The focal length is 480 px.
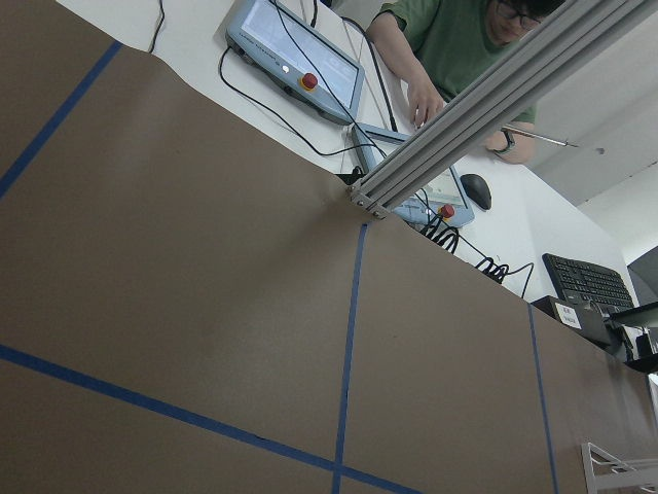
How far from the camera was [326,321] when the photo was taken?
0.583 metres

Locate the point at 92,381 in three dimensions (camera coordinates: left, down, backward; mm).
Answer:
(198, 110, -399)

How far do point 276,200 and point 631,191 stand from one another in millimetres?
2189

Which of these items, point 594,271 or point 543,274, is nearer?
point 543,274

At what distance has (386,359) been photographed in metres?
0.612

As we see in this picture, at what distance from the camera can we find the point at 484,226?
116.0cm

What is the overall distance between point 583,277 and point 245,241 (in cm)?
112.1

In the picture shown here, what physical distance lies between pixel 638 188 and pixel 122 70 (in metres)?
2.350

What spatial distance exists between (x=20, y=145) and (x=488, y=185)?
110.4cm

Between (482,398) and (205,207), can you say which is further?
(482,398)

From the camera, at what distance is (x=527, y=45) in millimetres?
511

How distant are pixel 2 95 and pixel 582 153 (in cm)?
255.8

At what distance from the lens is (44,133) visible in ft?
1.560

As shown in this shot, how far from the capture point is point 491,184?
129.8 centimetres

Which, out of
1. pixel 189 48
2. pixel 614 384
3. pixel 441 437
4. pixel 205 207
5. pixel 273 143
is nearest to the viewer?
pixel 205 207

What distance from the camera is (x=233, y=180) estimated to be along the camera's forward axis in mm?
597

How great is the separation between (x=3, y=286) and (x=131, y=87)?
28.6cm

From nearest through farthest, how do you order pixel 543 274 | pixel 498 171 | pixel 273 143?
pixel 273 143 → pixel 543 274 → pixel 498 171

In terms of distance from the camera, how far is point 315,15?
3.697ft

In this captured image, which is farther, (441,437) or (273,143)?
(273,143)

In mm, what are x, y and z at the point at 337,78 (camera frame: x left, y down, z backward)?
(-17, -361, -1011)

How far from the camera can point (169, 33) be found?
810 millimetres

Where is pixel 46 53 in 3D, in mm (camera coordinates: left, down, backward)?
(309, -215, -520)
